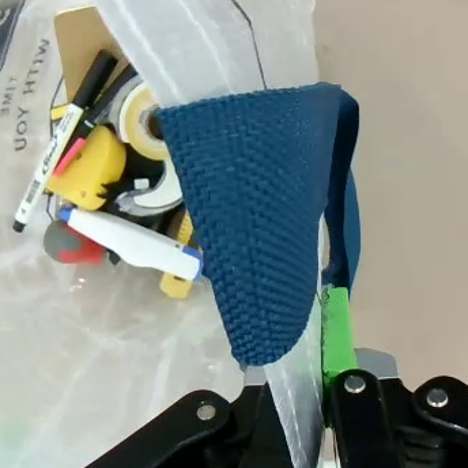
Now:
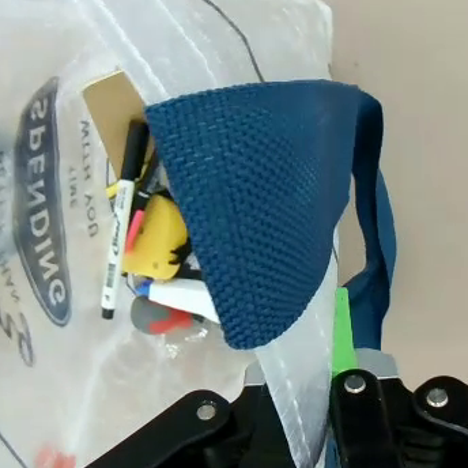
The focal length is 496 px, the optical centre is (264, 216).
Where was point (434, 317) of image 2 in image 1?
[355, 301]
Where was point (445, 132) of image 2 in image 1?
[406, 126]
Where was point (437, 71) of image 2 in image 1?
[413, 67]
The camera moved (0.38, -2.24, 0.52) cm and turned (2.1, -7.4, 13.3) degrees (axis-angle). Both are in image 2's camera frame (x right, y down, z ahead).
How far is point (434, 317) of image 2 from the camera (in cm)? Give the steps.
In image 1: (355, 301)
Lens distortion: too large to triangulate
Estimated depth ~ 37.5 cm
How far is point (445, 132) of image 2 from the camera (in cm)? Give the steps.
In image 1: (406, 126)
Lens distortion: too large to triangulate
Estimated depth ~ 34.6 cm
